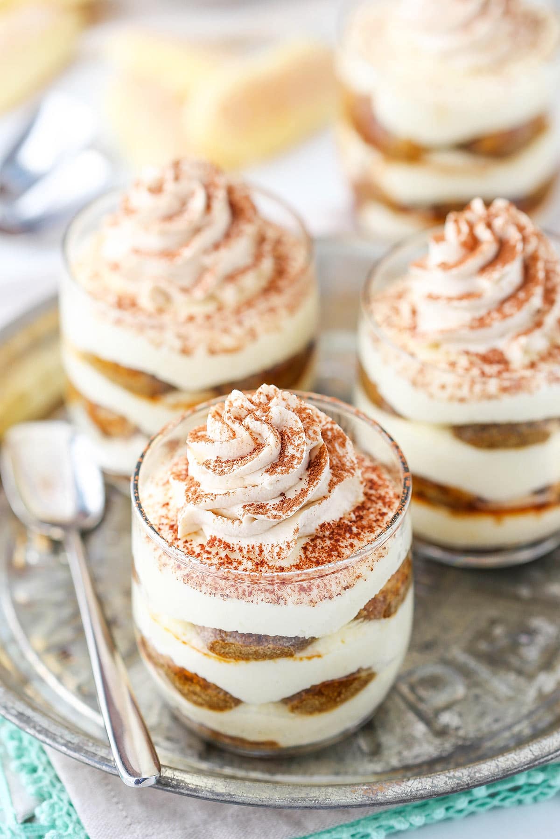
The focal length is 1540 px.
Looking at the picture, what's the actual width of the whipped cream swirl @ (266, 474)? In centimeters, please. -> 5 centimeters
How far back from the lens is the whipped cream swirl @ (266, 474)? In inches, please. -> 16 inches
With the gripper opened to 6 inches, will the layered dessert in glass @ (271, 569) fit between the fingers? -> Yes
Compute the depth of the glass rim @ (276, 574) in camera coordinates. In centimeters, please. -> 39 centimeters
